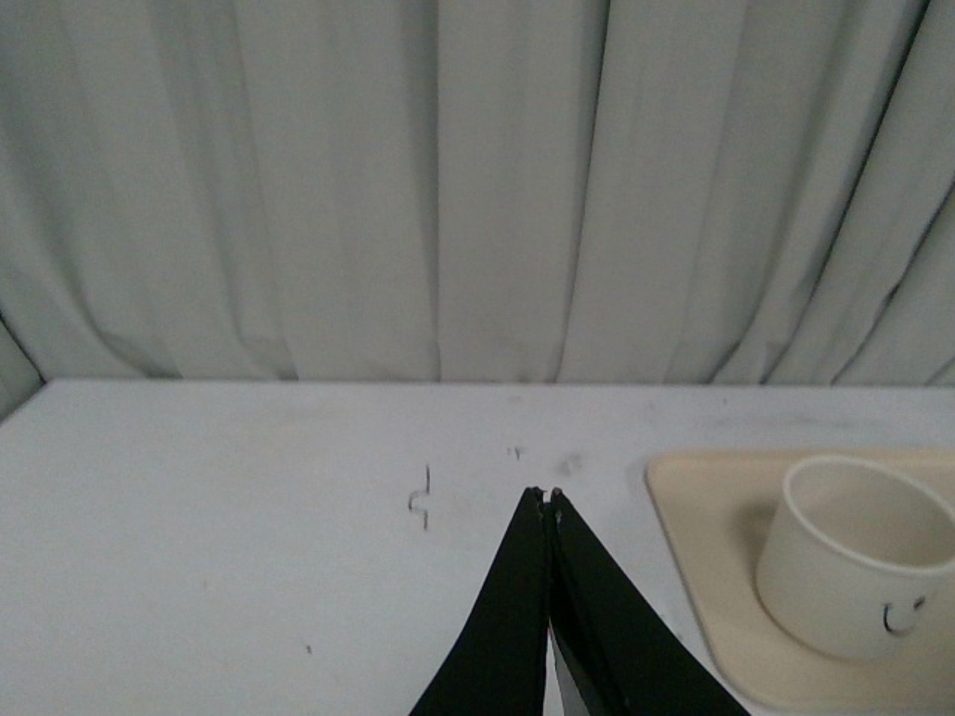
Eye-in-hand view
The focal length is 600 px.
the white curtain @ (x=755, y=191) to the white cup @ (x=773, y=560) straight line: 0.303 m
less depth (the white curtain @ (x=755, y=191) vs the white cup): The white cup
